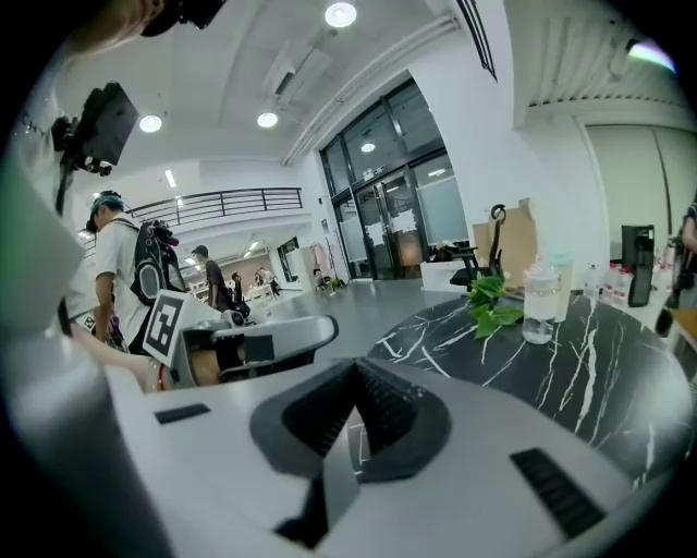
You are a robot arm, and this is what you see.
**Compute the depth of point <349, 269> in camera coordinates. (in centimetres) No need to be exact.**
501 centimetres.

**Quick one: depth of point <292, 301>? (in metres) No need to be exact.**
That's 4.48 metres.

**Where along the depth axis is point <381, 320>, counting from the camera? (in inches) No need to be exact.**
I'd estimate 84 inches.

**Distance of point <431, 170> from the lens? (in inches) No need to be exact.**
110 inches.

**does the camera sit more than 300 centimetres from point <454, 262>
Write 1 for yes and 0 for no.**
0

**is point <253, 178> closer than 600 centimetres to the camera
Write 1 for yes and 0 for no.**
1

